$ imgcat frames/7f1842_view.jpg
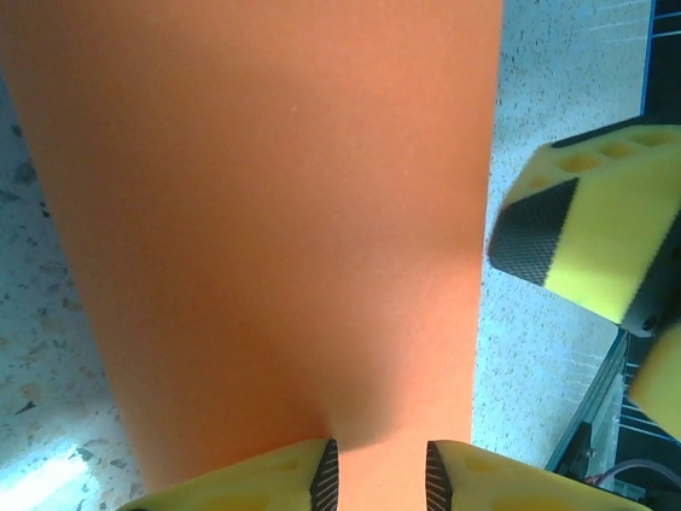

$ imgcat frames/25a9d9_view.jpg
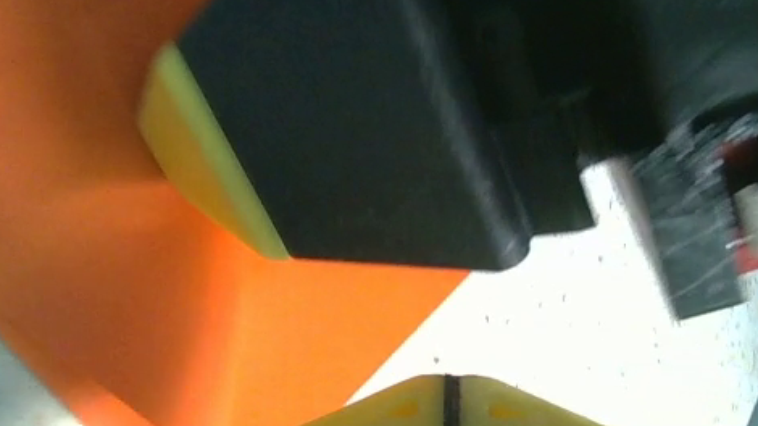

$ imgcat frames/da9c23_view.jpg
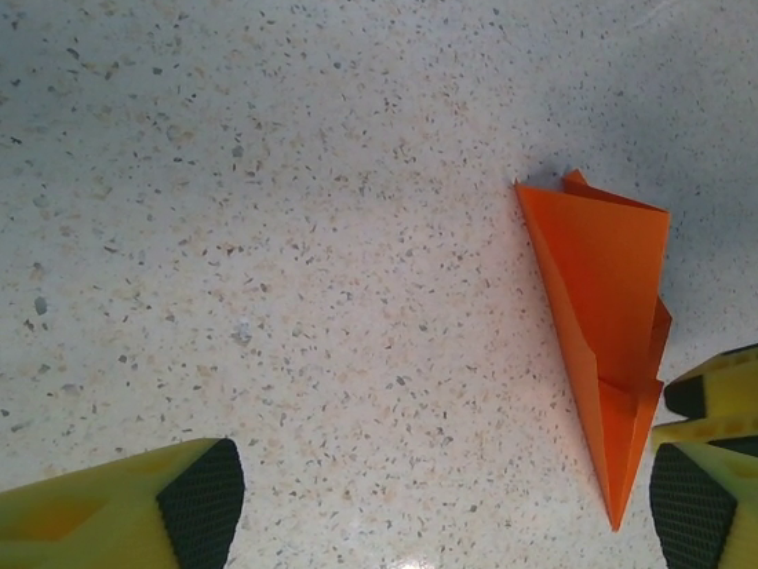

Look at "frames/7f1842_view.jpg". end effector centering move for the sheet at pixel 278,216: left 0.02 m / up 0.05 m
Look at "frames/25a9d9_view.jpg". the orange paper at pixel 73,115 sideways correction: left 0.07 m
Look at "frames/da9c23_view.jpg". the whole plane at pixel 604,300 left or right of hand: right
